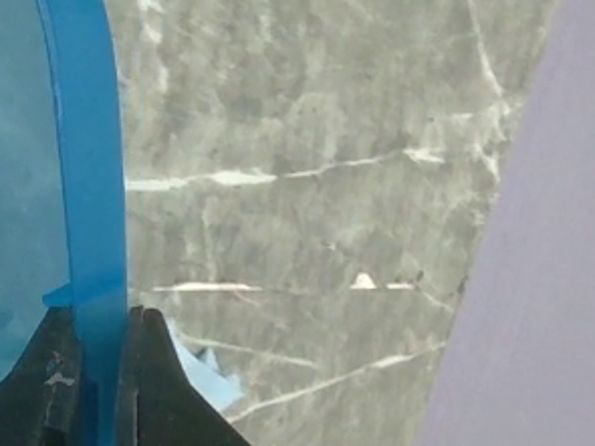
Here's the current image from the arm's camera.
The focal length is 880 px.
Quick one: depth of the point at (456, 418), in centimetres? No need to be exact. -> 46 centimetres.
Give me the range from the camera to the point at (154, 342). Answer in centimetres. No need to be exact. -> 12 centimetres.
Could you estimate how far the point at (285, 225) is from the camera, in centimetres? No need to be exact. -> 33 centimetres.
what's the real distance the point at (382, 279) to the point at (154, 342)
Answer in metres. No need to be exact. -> 0.27 metres.
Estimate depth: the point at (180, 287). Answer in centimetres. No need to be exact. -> 30 centimetres.
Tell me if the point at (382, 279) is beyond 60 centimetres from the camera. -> No.
